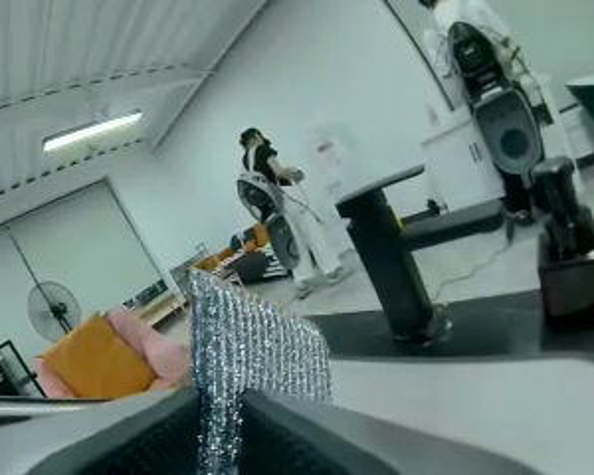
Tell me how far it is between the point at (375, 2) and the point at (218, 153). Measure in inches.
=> 99.8
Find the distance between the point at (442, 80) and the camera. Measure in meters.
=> 2.365
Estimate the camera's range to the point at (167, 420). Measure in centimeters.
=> 7.5
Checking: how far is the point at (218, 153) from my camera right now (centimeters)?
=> 385.1
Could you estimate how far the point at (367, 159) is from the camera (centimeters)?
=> 291.0
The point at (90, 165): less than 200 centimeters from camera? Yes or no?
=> No
